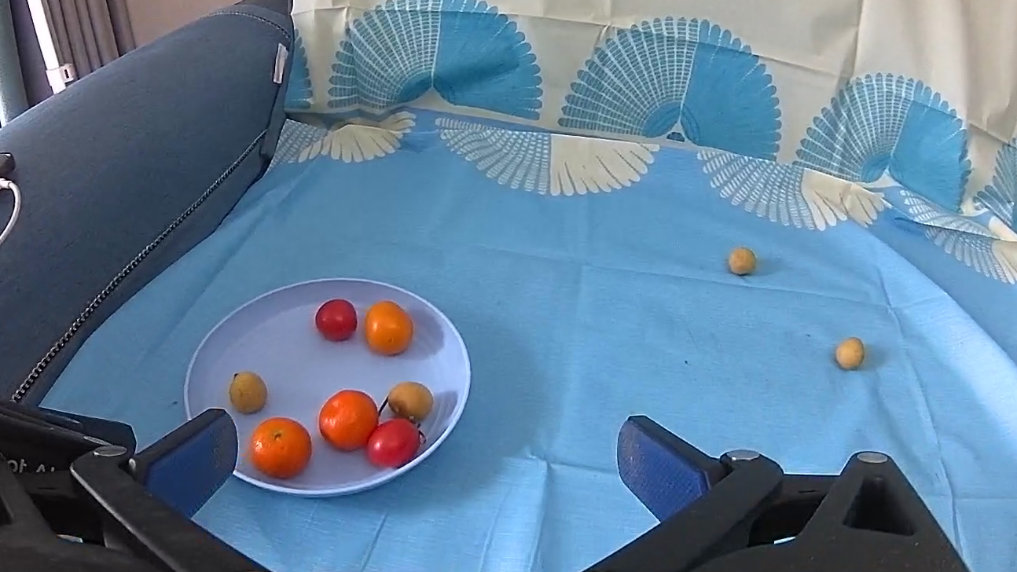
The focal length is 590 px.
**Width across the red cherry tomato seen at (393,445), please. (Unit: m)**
0.032

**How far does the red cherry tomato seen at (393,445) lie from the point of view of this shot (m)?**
0.342

